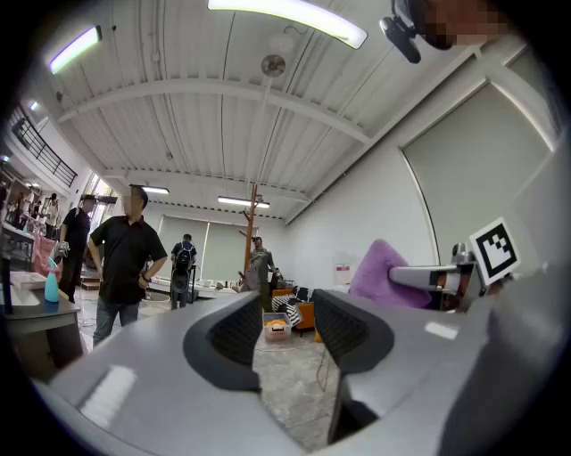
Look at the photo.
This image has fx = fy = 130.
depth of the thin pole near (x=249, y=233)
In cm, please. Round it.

approx. 88 cm

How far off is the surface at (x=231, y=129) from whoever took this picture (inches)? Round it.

approx. 62 in

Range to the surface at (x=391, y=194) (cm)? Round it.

approx. 141 cm

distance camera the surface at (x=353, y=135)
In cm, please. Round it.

approx. 147 cm

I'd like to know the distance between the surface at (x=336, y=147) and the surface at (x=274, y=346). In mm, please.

approx. 3108 mm

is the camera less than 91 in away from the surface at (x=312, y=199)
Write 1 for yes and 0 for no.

0

